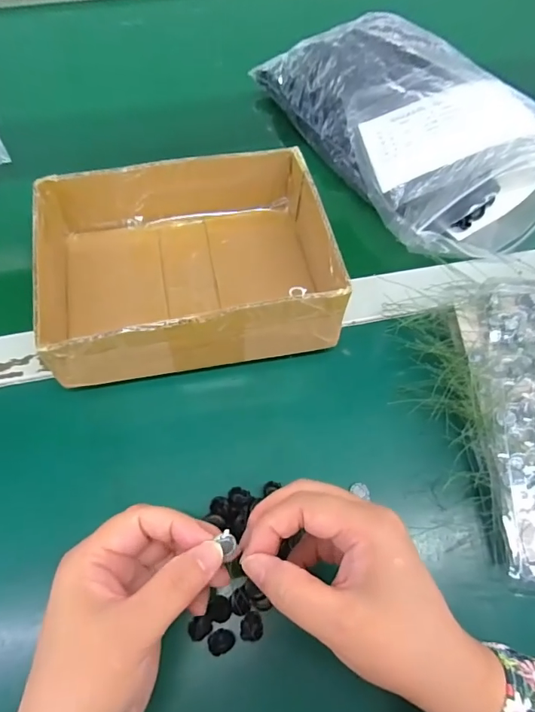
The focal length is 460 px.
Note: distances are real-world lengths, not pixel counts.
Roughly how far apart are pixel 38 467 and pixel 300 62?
422 mm

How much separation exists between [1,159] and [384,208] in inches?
13.54

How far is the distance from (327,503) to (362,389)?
0.151 meters

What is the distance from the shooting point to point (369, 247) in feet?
1.469

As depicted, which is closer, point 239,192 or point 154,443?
point 154,443

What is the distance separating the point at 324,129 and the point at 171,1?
0.904 feet

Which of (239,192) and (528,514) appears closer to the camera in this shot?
(528,514)

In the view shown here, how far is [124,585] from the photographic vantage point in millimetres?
204

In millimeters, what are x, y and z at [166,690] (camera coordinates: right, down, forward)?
(-64, 213, 265)

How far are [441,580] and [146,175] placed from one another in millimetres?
366

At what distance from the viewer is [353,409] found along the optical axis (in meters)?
0.341

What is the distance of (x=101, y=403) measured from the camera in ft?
1.085

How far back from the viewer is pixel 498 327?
34.2cm

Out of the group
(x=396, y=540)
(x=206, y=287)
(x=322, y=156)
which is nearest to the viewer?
(x=396, y=540)

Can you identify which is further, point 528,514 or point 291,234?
point 291,234

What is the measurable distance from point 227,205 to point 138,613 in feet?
1.097

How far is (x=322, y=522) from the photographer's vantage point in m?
0.205

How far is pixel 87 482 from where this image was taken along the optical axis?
31.2 centimetres

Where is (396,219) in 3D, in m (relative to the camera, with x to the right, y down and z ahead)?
(0.108, -0.112, 0.402)

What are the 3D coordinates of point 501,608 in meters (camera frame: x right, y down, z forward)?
(0.153, 0.167, 0.283)

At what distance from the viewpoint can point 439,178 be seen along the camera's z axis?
0.391 meters

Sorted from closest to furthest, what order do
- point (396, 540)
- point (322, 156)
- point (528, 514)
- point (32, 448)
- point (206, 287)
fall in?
point (396, 540) → point (528, 514) → point (32, 448) → point (206, 287) → point (322, 156)

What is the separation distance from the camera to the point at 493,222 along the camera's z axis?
0.422m
